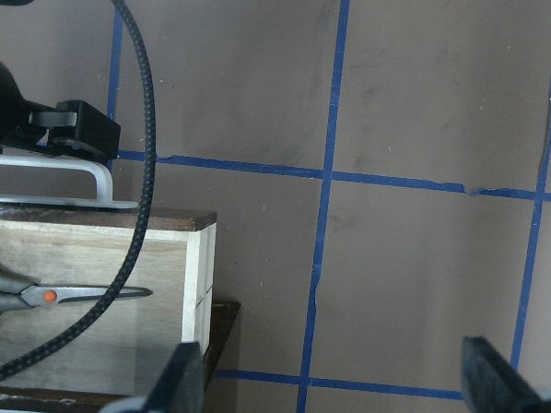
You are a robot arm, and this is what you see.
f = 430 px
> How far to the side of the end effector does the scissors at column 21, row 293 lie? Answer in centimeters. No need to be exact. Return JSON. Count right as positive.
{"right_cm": -23}
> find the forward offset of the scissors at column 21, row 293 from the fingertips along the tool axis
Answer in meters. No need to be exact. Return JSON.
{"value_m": 0.17}
